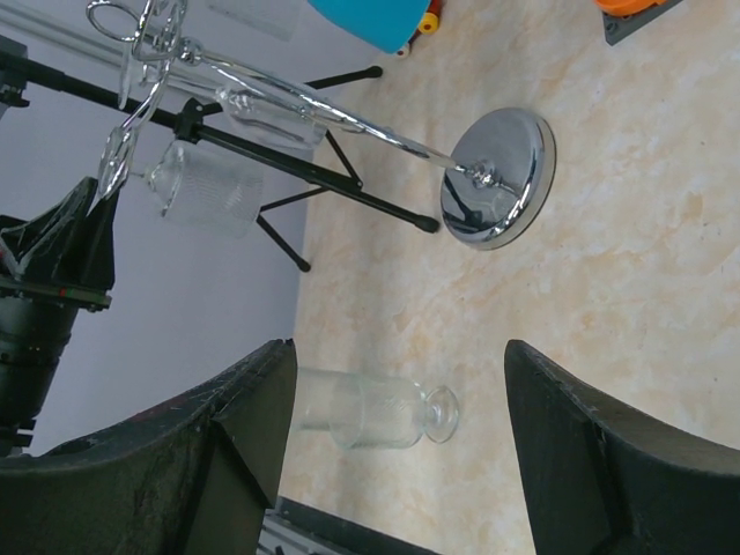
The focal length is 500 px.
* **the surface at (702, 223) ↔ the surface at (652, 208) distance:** 4 centimetres
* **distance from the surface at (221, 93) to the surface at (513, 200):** 27 centimetres
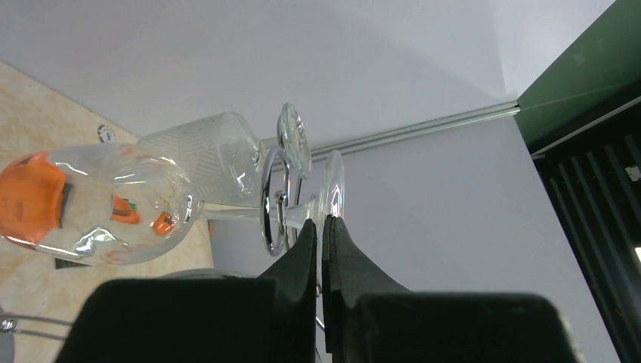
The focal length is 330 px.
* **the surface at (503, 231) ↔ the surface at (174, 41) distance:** 90 centimetres
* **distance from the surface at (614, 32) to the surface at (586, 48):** 15 centimetres
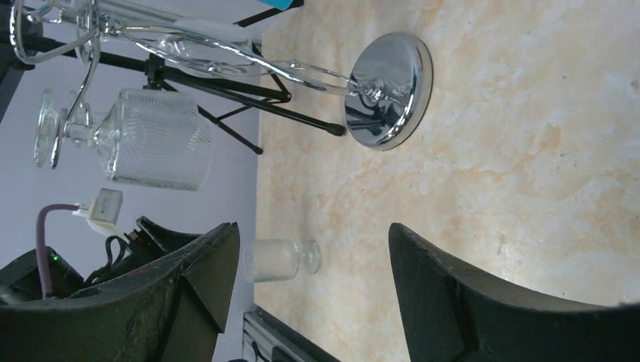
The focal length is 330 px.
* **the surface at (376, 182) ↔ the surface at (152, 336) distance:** 38 centimetres
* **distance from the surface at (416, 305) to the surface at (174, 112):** 24 centimetres
